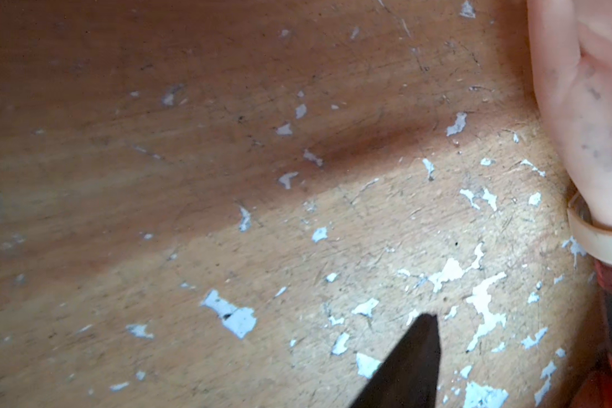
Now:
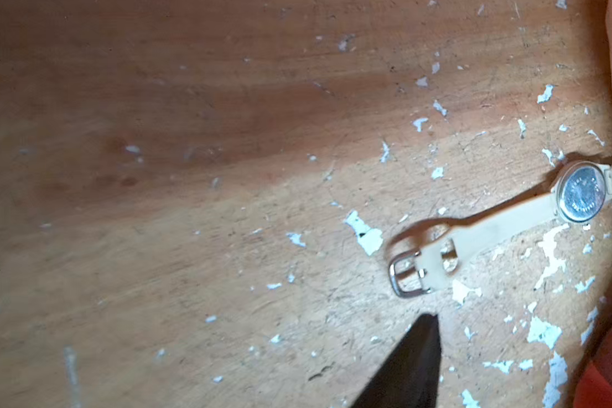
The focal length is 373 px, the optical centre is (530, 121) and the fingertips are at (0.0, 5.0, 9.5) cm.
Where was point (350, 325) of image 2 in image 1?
out of view
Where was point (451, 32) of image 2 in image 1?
[317, 66]
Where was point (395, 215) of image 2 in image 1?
[269, 289]
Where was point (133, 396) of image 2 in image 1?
out of view
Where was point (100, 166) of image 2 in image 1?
out of view
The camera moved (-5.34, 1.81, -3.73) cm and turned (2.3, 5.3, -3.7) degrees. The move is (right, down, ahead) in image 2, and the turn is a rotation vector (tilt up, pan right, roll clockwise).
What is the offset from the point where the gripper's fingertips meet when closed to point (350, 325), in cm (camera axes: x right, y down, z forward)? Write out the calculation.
Same point in image 1: out of view, so can't triangulate
Depth by eye ≈ 15.9 cm
Right of the camera ≈ -7.7 cm
Down from the camera ≈ 8.2 cm
From the fingertips = (right, down, depth) - fingertips = (-7.7, 8.2, 15.9) - (0.0, 5.0, 9.5) = (-7.7, 3.2, 6.4) cm
Between the fingers? no
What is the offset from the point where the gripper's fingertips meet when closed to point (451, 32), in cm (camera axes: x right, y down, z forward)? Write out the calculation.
Same point in image 1: (317, 66)
Lens distortion: small
Corrected for the turn = (317, 66) rotated by (-2.3, -5.3, 3.7) degrees = (274, 63)
Disparity in x = 274 - 451 = -177 px
Pixels from centre = 274 - 530 = -256 px
Depth = (focal length × move right - pixels from centre × move ahead) / disparity = (373 × (-5.34) - (-256) × (-3.73)) / (-177) = (-1991.82 - 954.88) / (-177) = -2946.7 / (-177) = 16.6 cm
Right of the camera ≈ -3.5 cm
Down from the camera ≈ -3.7 cm
From the fingertips = (right, down, depth) - fingertips = (-3.5, -3.7, 16.6) - (0.0, 5.0, 9.5) = (-3.5, -8.7, 7.1) cm
Between the fingers? no
